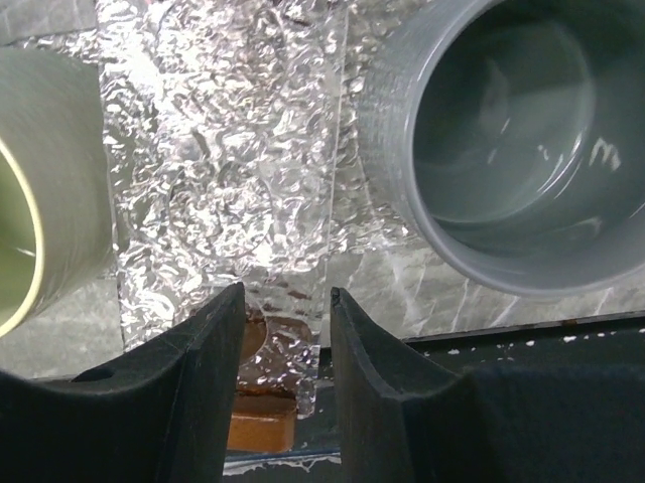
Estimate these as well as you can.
I want to know how far the spot at 168,122 is from the spot at 381,319. I need it in m. -> ~0.153 m
Next: the spot at 526,184 or the spot at 168,48, which is closer to the camera? -> the spot at 168,48
I need to know which of the spot at 381,319 and the spot at 54,213 is farther from the camera. -> the spot at 381,319
Depth estimate for the spot at 154,64, please. I need it in m. -> ~0.126 m
Would you say the spot at 168,122 or the spot at 280,329 is farther from the camera? -> the spot at 280,329
How far is the spot at 168,48 from the spot at 280,329? I need it in m. -> ~0.100 m
